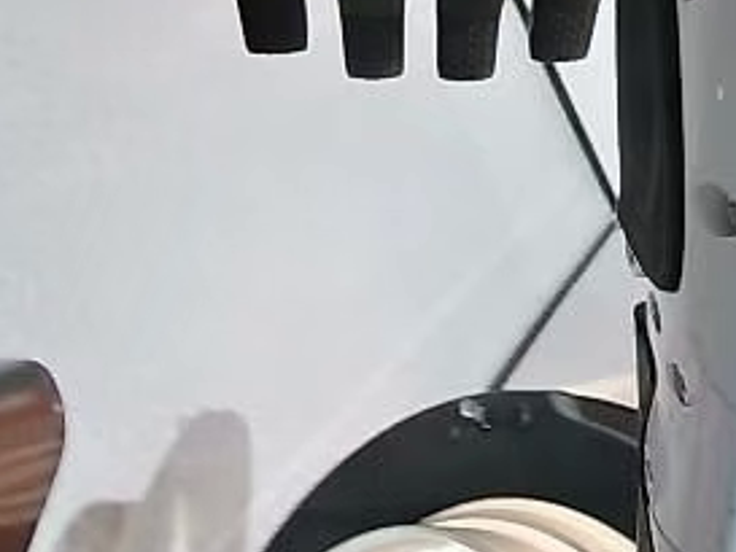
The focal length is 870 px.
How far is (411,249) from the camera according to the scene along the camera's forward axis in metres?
1.150

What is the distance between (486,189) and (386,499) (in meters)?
0.875

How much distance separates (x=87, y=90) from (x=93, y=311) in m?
0.208

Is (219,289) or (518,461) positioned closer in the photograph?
(518,461)

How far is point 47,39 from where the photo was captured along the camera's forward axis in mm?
805

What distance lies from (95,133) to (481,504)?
549mm

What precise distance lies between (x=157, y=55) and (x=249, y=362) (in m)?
0.329

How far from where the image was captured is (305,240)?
1010 millimetres

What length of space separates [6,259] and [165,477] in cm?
23.6

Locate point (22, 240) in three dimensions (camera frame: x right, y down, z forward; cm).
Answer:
(-28.9, -3.3, 76.3)

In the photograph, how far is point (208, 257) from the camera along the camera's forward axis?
0.906m

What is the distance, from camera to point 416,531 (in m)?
0.405

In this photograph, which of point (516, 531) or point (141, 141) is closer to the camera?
point (516, 531)

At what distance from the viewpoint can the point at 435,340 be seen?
1.148 meters

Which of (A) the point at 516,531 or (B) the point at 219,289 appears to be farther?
(B) the point at 219,289

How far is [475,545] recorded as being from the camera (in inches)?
15.49

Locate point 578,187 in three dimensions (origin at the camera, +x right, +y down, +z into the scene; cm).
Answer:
(37.8, -15.9, 155.1)

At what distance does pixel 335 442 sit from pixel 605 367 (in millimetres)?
331

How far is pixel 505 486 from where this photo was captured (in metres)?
0.449

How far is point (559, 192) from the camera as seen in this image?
1.493 meters

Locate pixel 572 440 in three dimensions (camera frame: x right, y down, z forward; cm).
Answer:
(10.0, 7.8, 43.8)
